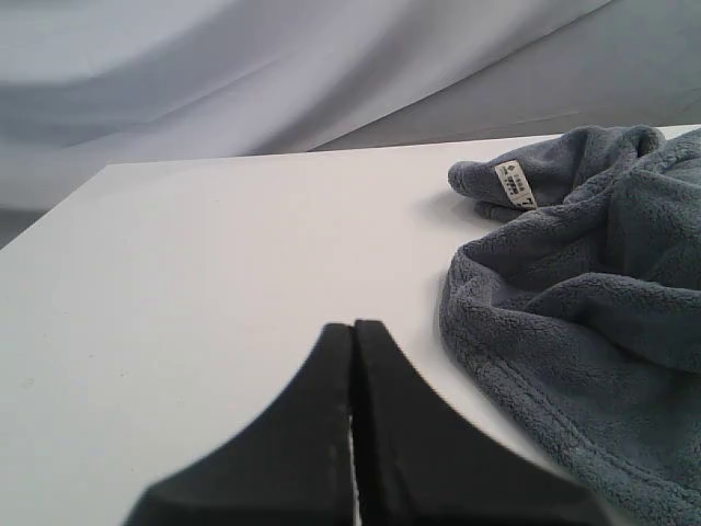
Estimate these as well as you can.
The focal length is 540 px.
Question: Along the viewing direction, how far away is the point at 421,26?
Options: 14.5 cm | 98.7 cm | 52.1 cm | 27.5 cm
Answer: 98.7 cm

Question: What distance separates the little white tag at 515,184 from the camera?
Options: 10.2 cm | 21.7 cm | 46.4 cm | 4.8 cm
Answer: 46.4 cm

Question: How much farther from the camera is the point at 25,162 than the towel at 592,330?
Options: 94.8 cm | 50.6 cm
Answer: 94.8 cm

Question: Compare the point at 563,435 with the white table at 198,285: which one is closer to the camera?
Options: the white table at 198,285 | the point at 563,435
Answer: the point at 563,435

